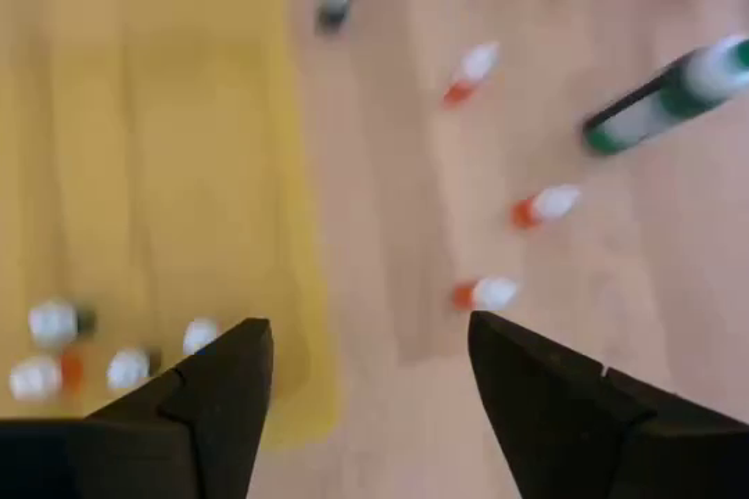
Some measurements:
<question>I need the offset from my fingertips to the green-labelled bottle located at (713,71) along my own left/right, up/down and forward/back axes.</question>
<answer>0.187m right / 0.062m up / 0.152m forward</answer>
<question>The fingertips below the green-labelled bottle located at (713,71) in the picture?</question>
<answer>yes</answer>
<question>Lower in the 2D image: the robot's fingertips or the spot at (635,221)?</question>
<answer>the robot's fingertips</answer>
